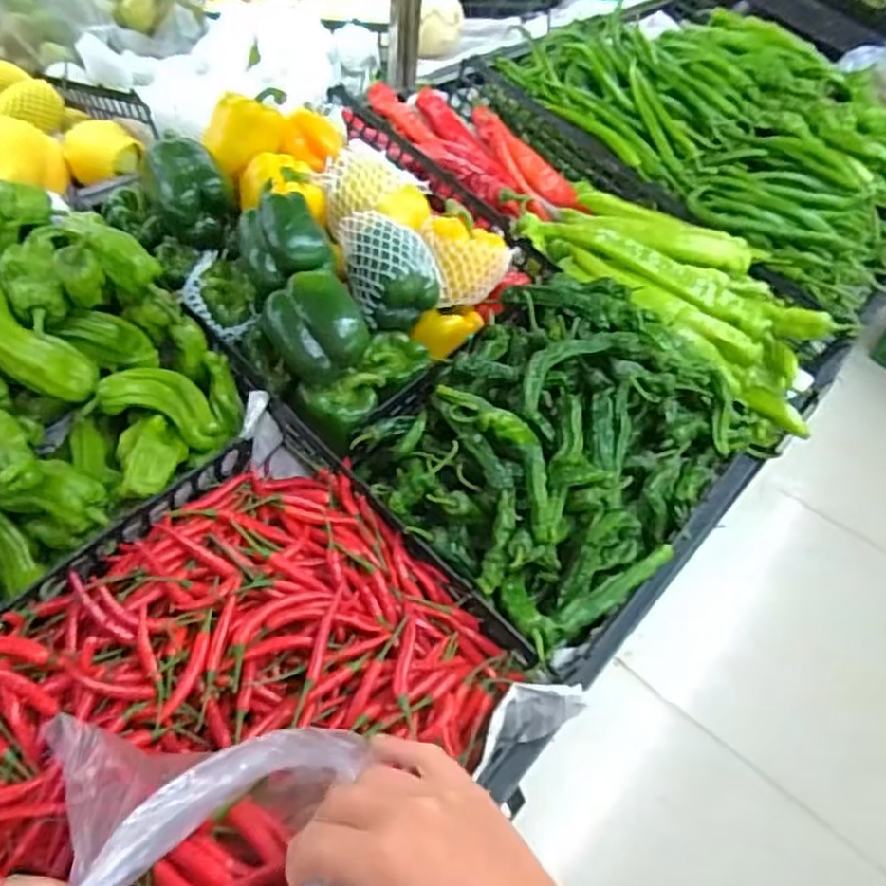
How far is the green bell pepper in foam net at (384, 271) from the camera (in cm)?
73.6
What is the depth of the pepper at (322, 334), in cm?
65.1
